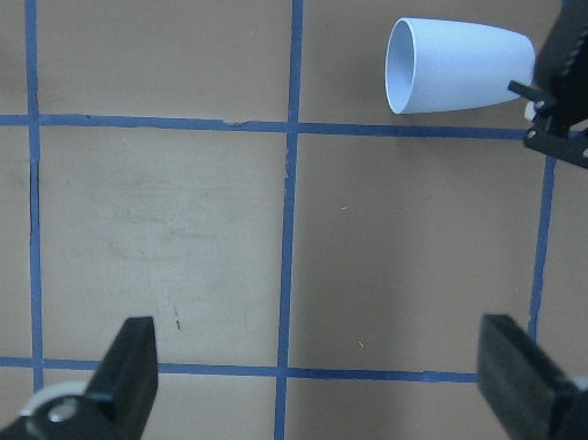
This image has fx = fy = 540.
Q: If I'm looking through this camera, how far away is point (466, 22)?
A: 0.479 m
Q: Report the depth value at point (221, 255).
A: 0.512 m
Q: Point (134, 147) is how far from point (221, 255)?
A: 0.130 m
Q: How far apart, point to point, are point (386, 378) and point (37, 29)?
A: 0.463 m
Q: More than 1 m between the camera and point (166, 149)? True or false?
A: false
Q: So how far is point (466, 22) from point (166, 149)?
A: 0.295 m
